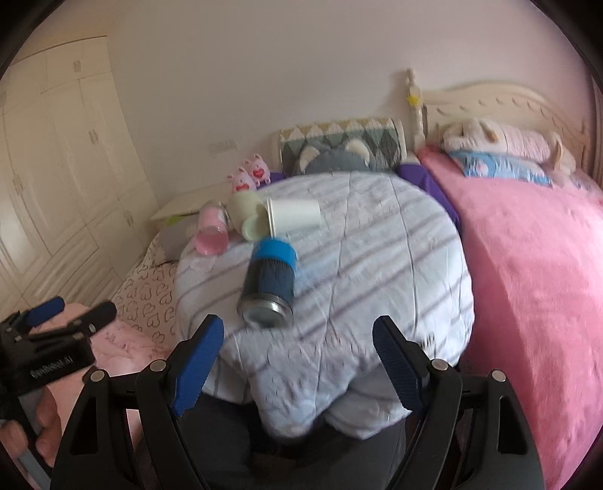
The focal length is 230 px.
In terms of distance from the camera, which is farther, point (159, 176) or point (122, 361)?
point (159, 176)

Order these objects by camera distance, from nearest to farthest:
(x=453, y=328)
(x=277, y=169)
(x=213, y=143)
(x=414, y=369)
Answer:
(x=414, y=369)
(x=453, y=328)
(x=277, y=169)
(x=213, y=143)

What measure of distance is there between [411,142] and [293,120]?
2.437 feet

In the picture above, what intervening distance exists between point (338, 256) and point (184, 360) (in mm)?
300

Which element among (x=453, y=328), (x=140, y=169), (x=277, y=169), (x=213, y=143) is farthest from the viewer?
(x=140, y=169)

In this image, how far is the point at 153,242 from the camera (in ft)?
4.967

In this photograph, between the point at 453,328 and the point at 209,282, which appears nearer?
the point at 453,328

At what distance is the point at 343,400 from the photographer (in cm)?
32.0

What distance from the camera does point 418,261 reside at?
306mm

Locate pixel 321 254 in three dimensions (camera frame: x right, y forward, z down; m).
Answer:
(0.038, 0.369, -0.006)

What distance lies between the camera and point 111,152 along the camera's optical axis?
138.0 centimetres

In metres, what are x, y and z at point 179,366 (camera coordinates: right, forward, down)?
(-0.045, 0.075, 0.041)

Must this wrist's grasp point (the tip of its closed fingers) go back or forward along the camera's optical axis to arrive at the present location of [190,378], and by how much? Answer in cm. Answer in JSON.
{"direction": "back", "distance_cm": 5.3}

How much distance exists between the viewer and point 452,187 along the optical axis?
759 mm

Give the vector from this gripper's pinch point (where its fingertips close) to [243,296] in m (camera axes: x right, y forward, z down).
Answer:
(-0.062, 0.129, 0.006)

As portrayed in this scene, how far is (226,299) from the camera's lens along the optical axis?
1.099 ft

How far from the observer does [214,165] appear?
5.306ft

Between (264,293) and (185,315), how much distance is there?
0.179m

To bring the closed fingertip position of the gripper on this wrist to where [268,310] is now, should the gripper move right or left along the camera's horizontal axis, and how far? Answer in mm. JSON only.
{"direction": "left", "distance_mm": 32}

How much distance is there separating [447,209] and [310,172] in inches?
27.26

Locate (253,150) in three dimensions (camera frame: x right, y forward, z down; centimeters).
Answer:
(-30.6, 147.5, -75.1)

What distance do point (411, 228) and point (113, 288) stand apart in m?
2.124

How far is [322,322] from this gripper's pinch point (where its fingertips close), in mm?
147

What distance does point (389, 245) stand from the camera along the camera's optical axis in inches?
13.65

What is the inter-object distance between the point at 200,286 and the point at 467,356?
714mm

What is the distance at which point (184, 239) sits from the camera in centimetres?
125.6

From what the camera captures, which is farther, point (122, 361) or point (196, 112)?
point (196, 112)
